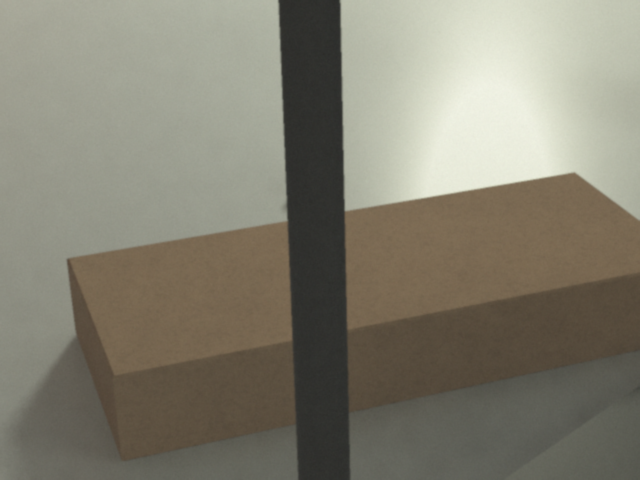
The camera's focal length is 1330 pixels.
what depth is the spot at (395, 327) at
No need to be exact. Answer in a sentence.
The estimated depth of the spot at (395, 327) from the camera is 435 mm.
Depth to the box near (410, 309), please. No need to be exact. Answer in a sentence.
The range from the camera to the box near (410, 309) is 441 mm.
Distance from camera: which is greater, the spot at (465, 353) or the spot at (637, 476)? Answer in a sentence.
When the spot at (465, 353) and the spot at (637, 476) are compared by camera distance, the farther is the spot at (465, 353).
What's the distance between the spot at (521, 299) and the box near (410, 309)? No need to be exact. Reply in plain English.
Straight-line distance, the spot at (521, 299) to the box near (410, 309): 38 mm.
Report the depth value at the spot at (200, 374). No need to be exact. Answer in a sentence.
Measured from the camera, the spot at (200, 374) is 418 mm away.
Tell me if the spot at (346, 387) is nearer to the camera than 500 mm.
yep
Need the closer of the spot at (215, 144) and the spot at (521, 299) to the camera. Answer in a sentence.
Between the spot at (215, 144) and the spot at (521, 299), the lens is nearest to the spot at (521, 299).
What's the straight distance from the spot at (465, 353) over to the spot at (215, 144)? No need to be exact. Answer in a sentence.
As the crow flies, the spot at (465, 353) to the spot at (215, 144) is 252 mm.
